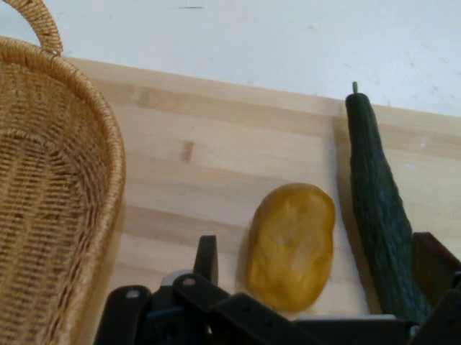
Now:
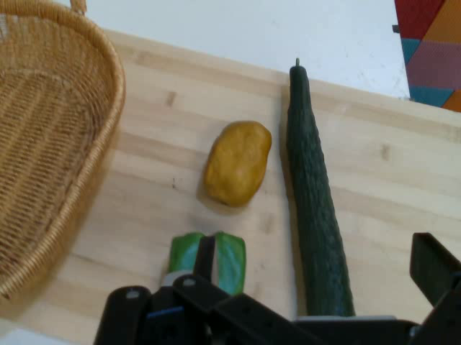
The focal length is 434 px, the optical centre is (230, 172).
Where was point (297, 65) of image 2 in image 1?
[355, 92]
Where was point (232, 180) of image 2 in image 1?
[288, 285]
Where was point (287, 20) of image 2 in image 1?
[326, 24]
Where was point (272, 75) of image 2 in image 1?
[319, 104]
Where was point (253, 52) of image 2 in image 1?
[287, 72]
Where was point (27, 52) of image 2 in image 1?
out of view
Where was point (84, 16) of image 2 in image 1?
[60, 57]
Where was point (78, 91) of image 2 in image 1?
[66, 154]
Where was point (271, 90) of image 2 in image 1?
[319, 125]
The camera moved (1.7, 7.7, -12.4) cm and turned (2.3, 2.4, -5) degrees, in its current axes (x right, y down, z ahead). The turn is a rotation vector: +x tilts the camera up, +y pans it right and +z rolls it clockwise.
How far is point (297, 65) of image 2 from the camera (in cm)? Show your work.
Match in image 1: (355, 92)
Lens distortion: small
Without the rotation = (355, 92) rotated by (-2.3, -2.4, 5) degrees = (340, 121)
Parallax in y = 121 - 65 = 56 px
Pixels from centre = 121 - 172 = -51 px
Depth = (focal length * move down - pixels from centre * move ahead) / parallax = (434 * 7.7 - (-51) * (-12.4)) / 56 = (3341.8 - 632.4) / 56 = 2709.4 / 56 = 48.4 cm
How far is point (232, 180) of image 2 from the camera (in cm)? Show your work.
Match in image 1: (288, 285)
Lens distortion: small
Without the rotation = (288, 285) rotated by (-2.3, -2.4, 5) degrees = (259, 307)
Parallax in y = 307 - 180 = 127 px
Pixels from centre = 307 - 172 = 135 px
Depth = (focal length * move down - pixels from centre * move ahead) / parallax = (434 * 7.7 - 135 * (-12.4)) / 127 = (3341.8 - (-1674)) / 127 = 5015.8 / 127 = 39.5 cm
